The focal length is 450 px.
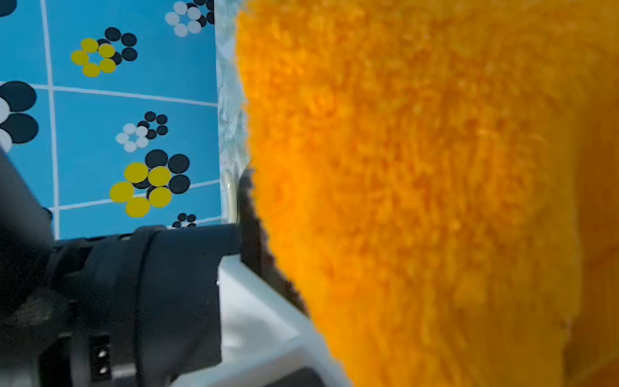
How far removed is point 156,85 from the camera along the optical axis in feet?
2.33

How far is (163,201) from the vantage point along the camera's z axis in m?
0.76

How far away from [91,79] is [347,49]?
69.8 cm

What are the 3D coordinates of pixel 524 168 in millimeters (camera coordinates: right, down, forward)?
(25, -2, 49)

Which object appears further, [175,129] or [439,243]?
[175,129]

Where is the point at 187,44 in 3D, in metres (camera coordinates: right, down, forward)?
(-0.167, -0.206, 0.708)

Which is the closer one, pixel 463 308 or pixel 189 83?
pixel 463 308

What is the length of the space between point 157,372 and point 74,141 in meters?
0.58

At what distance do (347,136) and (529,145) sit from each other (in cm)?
2.2

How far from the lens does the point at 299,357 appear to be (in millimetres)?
112

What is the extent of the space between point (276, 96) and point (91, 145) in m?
0.70

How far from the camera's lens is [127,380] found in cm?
18.1

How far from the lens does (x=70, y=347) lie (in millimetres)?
182

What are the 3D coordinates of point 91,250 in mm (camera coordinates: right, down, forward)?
(-71, 16, 191)

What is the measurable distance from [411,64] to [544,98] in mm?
17

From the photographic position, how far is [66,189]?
0.71 m

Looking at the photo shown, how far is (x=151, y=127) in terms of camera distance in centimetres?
72.1

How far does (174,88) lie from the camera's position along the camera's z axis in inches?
28.31

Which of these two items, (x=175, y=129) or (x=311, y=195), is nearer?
(x=311, y=195)

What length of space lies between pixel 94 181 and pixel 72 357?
576 mm

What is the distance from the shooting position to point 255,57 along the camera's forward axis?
2.46 inches
